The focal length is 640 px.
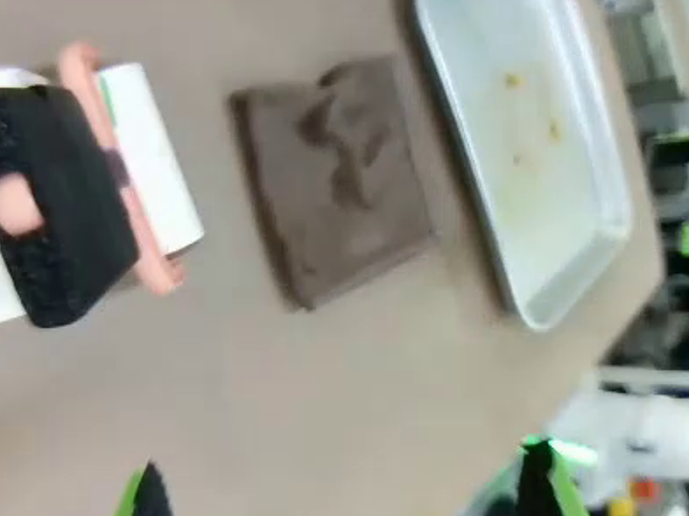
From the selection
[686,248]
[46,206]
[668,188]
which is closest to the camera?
[46,206]

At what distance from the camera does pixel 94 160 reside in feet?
0.809

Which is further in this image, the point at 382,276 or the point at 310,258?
the point at 382,276

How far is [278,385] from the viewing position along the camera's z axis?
16.85 inches

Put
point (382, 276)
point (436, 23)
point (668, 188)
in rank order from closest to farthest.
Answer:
point (382, 276) → point (436, 23) → point (668, 188)

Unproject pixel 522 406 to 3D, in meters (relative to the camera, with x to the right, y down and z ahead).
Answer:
(0.184, 0.150, 0.623)

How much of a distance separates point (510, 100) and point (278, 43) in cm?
28.7

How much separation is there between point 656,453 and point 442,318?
1.508 ft

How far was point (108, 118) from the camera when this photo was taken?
295 millimetres

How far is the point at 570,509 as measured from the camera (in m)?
0.105

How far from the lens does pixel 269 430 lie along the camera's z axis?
0.422 metres

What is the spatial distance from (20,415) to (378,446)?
0.278 metres

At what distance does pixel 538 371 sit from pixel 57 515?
1.609ft

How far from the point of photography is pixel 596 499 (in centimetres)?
87.8

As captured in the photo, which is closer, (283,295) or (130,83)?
(130,83)

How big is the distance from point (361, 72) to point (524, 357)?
331 mm

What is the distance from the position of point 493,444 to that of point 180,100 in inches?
16.75

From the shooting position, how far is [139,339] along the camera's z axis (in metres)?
0.364

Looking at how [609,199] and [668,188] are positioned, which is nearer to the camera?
[609,199]

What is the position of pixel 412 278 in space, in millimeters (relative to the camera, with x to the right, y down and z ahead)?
(56, 16, 519)

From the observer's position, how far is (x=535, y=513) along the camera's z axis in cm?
11.9

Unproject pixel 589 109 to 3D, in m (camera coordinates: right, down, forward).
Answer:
(0.301, -0.180, 0.726)

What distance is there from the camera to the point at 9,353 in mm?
311
